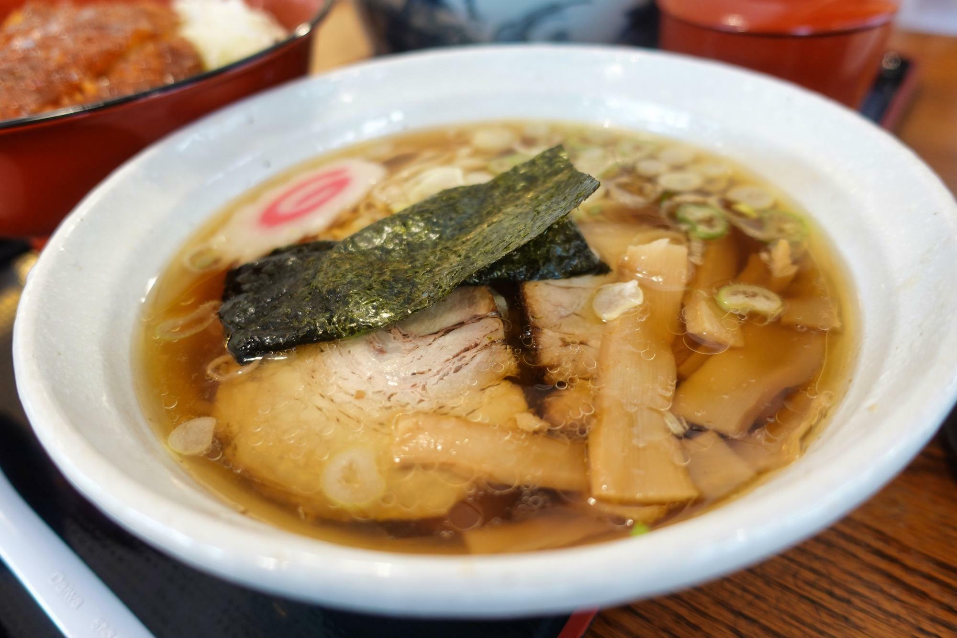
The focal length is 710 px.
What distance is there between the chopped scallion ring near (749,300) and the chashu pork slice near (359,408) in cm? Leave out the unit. 9.8
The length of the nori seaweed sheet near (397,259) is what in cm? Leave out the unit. 9.3
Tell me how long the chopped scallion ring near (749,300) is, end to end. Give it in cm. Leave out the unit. 1.7
